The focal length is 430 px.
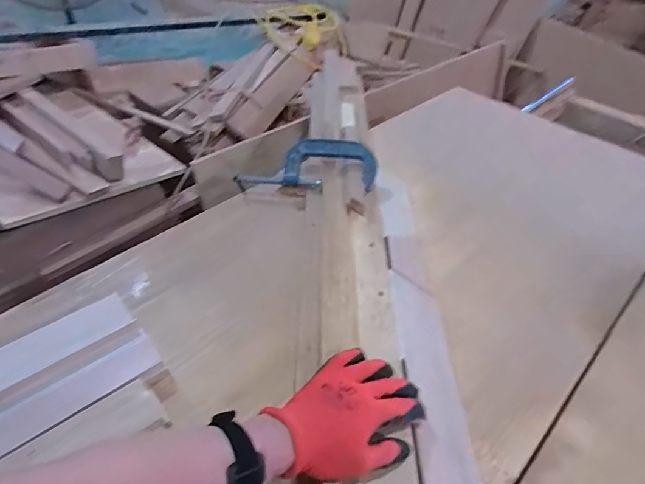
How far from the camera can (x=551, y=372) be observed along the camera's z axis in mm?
564

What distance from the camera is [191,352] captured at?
0.57 m

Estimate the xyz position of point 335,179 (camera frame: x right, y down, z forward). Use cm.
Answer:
(2.5, -11.8, 81.2)

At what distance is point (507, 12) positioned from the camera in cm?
220.6

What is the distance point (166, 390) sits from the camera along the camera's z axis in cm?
52.6

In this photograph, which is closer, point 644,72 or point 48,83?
point 48,83

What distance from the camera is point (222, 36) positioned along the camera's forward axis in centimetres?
170.8

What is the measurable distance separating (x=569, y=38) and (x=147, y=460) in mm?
2421

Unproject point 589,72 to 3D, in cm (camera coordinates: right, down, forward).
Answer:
(128.1, -81.0, 204.6)

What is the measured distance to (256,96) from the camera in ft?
4.72

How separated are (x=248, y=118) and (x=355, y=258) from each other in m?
0.82

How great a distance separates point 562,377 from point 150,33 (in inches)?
63.34

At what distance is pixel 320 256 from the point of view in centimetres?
65.2

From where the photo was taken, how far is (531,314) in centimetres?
64.9

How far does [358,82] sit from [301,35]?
30.28 inches

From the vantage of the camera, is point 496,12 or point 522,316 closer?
point 522,316

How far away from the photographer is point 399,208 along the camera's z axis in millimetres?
790

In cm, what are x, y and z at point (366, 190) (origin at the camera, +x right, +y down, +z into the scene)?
(8.2, -9.5, 79.0)

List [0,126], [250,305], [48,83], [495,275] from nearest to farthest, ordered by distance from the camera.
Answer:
[250,305] → [495,275] → [0,126] → [48,83]

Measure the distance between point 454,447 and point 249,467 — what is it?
247 millimetres

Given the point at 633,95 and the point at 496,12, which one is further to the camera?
the point at 496,12

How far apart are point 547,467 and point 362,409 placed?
8.96 inches

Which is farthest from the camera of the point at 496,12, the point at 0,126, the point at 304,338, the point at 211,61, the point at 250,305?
the point at 496,12
